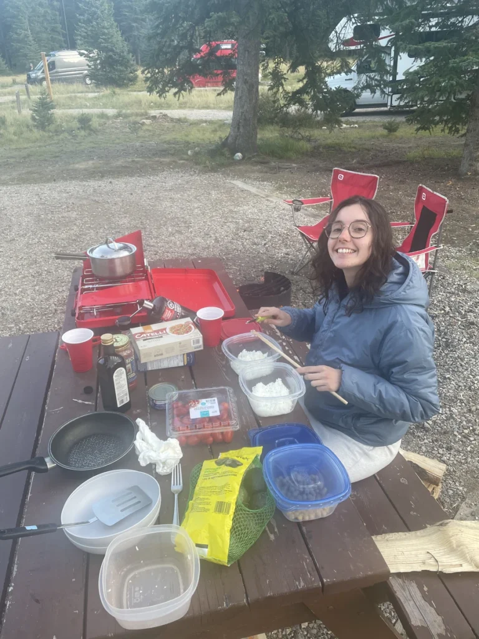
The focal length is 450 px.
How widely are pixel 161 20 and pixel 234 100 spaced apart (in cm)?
194

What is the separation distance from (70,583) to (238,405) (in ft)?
2.81

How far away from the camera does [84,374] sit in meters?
2.05

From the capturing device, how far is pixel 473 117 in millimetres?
7238

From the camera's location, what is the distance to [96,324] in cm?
226

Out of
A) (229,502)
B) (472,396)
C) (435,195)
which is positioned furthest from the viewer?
(435,195)

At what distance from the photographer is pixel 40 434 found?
1.77 m

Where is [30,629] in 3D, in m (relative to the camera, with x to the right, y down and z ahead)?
(-0.51, 0.76, 1.10)

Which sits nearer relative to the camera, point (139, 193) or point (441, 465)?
point (441, 465)

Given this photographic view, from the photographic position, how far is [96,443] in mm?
1627

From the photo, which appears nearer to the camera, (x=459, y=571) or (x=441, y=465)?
(x=459, y=571)

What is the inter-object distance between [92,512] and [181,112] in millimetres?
15909

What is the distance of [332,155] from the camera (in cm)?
980

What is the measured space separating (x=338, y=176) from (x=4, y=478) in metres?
4.83

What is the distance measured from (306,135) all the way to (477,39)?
5.26 m

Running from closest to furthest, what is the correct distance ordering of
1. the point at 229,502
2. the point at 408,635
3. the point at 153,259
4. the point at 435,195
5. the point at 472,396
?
the point at 229,502, the point at 408,635, the point at 472,396, the point at 435,195, the point at 153,259

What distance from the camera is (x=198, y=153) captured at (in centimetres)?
1007

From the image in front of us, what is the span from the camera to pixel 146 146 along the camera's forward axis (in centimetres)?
1114

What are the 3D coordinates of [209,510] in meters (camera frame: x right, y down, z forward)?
(-0.09, 0.54, 1.26)

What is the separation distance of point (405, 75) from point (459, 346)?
535cm

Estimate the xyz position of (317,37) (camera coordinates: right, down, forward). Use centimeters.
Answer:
(148, -538, 852)

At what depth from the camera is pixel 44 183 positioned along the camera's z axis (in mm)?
8344

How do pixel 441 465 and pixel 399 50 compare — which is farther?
pixel 399 50
